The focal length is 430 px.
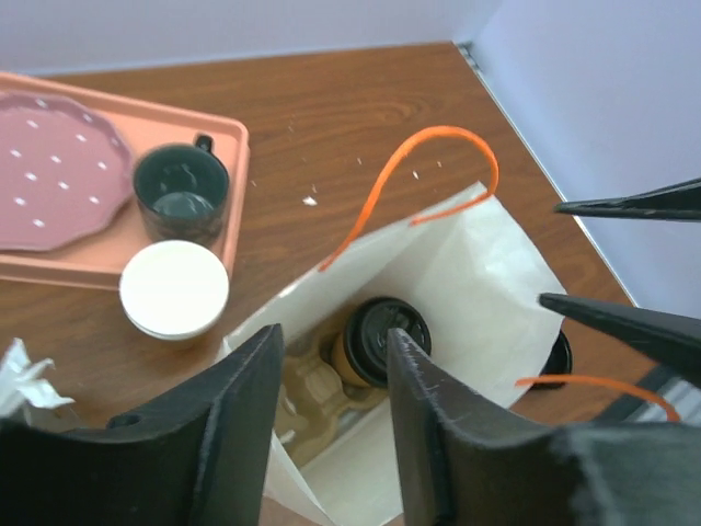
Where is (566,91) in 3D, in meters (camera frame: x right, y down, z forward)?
(0.385, -0.322, 0.777)

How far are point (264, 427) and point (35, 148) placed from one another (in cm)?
50.4

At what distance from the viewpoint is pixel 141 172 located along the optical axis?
0.412 metres

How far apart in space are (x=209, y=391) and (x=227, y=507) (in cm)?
2.3

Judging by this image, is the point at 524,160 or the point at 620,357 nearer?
the point at 620,357

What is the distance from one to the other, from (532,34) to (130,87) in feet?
2.312

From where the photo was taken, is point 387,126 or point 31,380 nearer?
point 31,380

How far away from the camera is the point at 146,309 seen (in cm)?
35.8

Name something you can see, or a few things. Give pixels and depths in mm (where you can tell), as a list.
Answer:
- dark green mug (181, 195): 466 mm
- white round lid (173, 288): 373 mm
- takeout coffee (382, 339)

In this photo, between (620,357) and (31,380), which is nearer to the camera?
(31,380)

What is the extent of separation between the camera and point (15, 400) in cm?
24.4

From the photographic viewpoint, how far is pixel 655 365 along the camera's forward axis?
67.9 centimetres

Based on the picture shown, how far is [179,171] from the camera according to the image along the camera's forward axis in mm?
448

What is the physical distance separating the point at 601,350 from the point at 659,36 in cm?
48.2

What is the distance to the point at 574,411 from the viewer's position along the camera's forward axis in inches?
23.19

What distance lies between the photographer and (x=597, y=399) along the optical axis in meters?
0.612

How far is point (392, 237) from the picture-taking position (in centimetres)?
29.1

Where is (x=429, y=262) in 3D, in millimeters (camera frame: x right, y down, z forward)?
(64, -4, 381)
